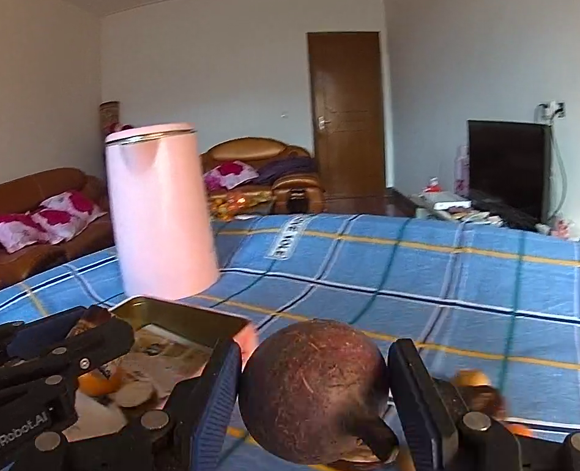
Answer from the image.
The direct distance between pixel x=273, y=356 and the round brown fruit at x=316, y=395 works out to 2 cm.
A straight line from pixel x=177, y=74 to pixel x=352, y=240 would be 434 cm long.
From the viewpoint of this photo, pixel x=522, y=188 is 150 cm away.
